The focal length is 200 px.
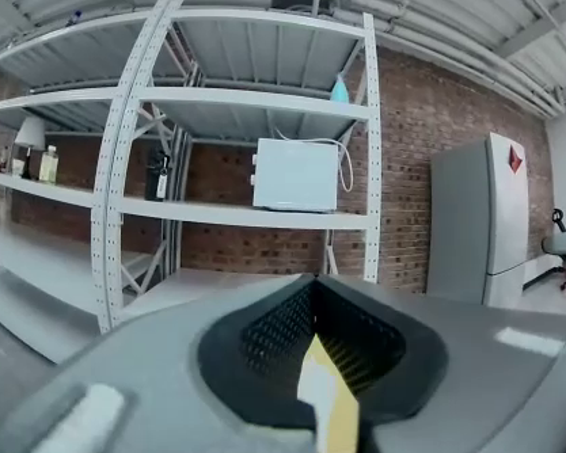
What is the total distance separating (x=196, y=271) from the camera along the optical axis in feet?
4.044

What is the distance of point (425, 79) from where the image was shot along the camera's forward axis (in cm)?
125.4

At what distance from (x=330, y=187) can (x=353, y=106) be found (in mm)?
319

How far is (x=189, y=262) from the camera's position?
130.9 centimetres

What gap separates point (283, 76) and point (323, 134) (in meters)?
0.497

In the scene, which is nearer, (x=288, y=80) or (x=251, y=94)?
(x=251, y=94)

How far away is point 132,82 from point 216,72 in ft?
2.116

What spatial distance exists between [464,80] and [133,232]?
3283 millimetres

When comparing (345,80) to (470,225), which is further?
(345,80)

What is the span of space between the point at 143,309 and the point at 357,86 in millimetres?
1843

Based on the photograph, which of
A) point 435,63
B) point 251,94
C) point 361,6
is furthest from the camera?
point 435,63

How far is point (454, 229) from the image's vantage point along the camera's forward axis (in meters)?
1.111

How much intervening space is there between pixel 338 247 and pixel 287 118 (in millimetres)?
913

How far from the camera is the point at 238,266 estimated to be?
1334mm

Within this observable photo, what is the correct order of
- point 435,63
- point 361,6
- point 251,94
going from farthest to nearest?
point 435,63, point 361,6, point 251,94

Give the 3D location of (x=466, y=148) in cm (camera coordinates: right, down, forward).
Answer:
(117.3, -44.0, 93.5)

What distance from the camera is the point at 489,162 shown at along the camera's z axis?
2.605ft

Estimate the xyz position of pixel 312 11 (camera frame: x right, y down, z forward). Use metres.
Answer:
(0.168, -1.509, 0.934)

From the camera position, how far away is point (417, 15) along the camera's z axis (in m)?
0.766

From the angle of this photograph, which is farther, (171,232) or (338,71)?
(171,232)

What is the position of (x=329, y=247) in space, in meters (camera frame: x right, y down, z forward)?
(0.278, 0.134, 1.250)

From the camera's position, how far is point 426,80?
1.256 meters

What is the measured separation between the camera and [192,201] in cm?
123.7
